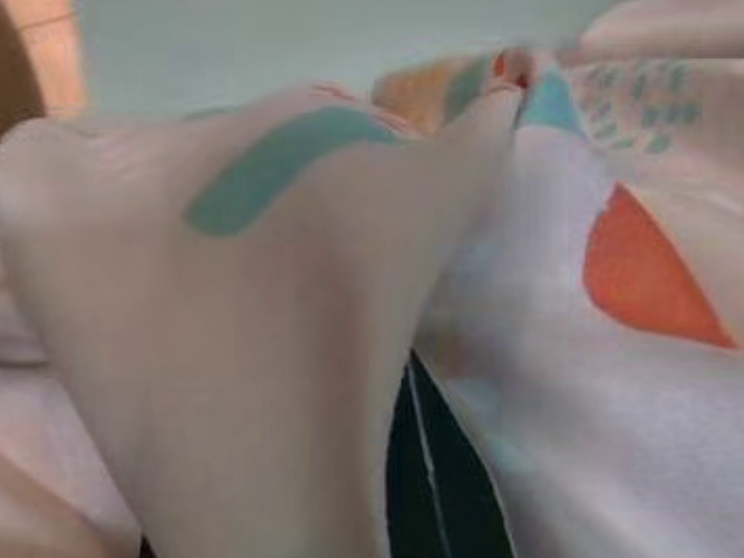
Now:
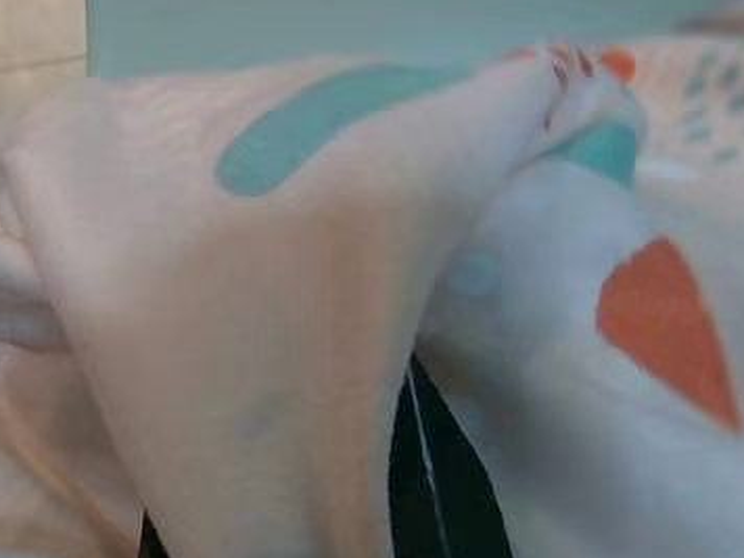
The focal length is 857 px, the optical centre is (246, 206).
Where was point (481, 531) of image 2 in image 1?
on the gripper
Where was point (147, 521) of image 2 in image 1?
on the gripper
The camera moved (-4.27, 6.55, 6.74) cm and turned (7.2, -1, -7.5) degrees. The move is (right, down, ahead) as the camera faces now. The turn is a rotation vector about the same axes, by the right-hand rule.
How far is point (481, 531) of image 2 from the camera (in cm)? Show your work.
In image 1: it moves with the camera, so can't triangulate
Estimated depth ~ 6.5 cm
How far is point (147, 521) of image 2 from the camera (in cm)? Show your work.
In image 1: it moves with the camera, so can't triangulate
Estimated depth ~ 6.7 cm
